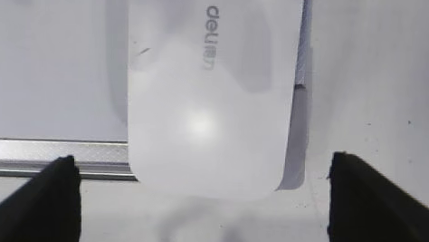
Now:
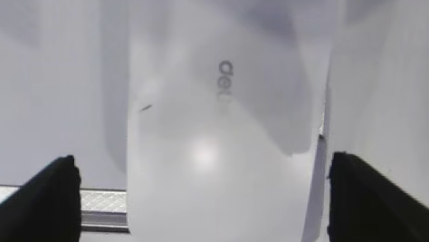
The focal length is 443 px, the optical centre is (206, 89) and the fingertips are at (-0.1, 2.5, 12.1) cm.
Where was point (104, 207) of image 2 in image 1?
[108, 158]
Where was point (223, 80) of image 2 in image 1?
[210, 23]
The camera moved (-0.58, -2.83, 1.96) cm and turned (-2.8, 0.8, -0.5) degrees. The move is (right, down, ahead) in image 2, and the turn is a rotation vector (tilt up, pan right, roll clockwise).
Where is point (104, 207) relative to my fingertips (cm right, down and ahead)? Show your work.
Match in image 1: (108, 158)
Lens distortion: small
With the camera's turn undone = (108, 158) rotated by (2.8, -0.8, 0.5) degrees = (102, 135)
Disparity in y = 135 - 207 = -72 px
Pixels from centre = 135 - 89 = 46 px
Depth = (focal length × move down - pixels from centre × move ahead) / disparity = (443 × (-2.83) - 46 × 1.96) / (-72) = (-1253.69 - 90.16) / (-72) = -1343.85 / (-72) = 18.7 cm
Right of the camera = (x - centre x) × depth / focal length = (104 - 206) × 18.7 / 443 = -4.3 cm
Down from the camera = (y - centre y) × depth / focal length = (207 - 89) × 18.7 / 443 = 5.0 cm
From the fingertips = (right, down, depth) - fingertips = (-4.3, 5.0, 18.7) - (-0.1, 2.5, 12.1) = (-4.2, 2.5, 6.6) cm
Between the fingers? no
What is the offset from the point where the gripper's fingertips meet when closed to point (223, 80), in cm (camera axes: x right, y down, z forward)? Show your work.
Match in image 1: (210, 23)
Lens distortion: small
With the camera's turn undone = (210, 23) rotated by (2.8, -0.8, 0.5) degrees = (204, 1)
Disparity in y = 1 - 80 = -79 px
Pixels from centre = 1 - 89 = -88 px
Depth = (focal length × move down - pixels from centre × move ahead) / disparity = (443 × (-2.83) - (-88) × 1.96) / (-79) = (-1253.69 - (-172.48)) / (-79) = -1081.21 / (-79) = 13.7 cm
Right of the camera = (x - centre x) × depth / focal length = (223 - 206) × 13.7 / 443 = 0.5 cm
Down from the camera = (y - centre y) × depth / focal length = (80 - 89) × 13.7 / 443 = -0.3 cm
From the fingertips = (right, down, depth) - fingertips = (0.5, -0.3, 13.7) - (-0.1, 2.5, 12.1) = (0.6, -2.8, 1.6) cm
Between the fingers? no
